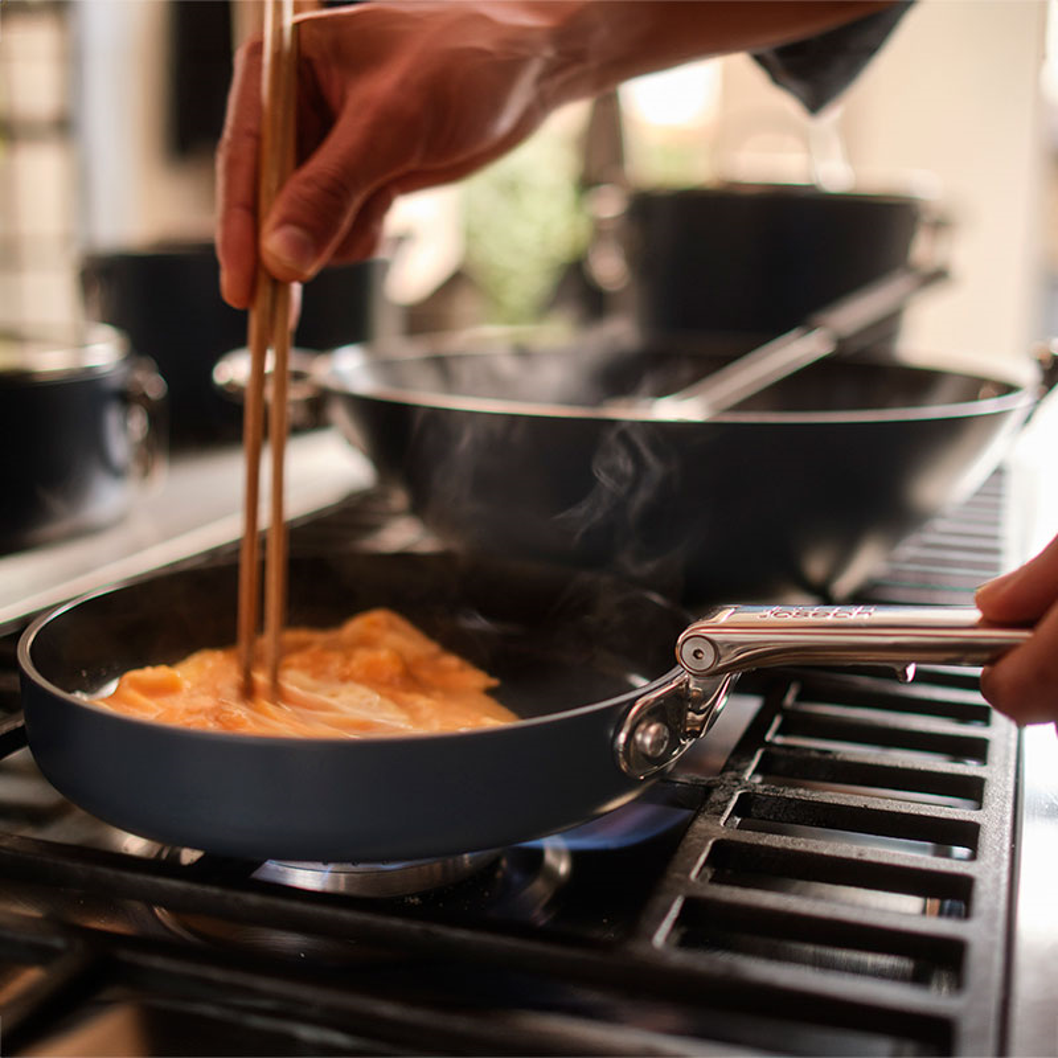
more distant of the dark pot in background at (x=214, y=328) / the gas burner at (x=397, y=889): the dark pot in background
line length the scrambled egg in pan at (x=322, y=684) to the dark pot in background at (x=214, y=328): 50.8cm
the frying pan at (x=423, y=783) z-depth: 58.2cm
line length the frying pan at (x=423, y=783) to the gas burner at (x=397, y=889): 7.7cm
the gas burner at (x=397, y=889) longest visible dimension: 14.1cm
